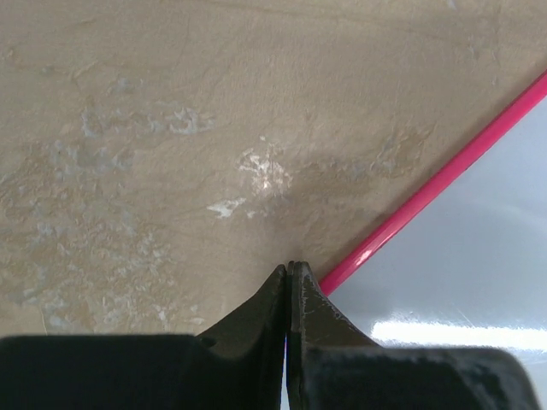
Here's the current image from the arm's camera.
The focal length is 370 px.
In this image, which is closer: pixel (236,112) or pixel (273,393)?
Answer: Pixel (273,393).
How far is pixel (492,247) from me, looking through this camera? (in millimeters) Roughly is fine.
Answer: ~134 millimeters.
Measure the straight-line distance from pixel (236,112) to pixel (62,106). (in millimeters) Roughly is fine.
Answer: ~71 millimeters.
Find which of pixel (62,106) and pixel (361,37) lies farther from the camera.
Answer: Pixel (62,106).
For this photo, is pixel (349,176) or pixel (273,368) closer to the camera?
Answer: Pixel (273,368).
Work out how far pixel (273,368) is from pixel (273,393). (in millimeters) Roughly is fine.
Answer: ~9 millimeters.
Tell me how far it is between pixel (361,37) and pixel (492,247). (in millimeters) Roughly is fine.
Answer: ~94 millimeters.
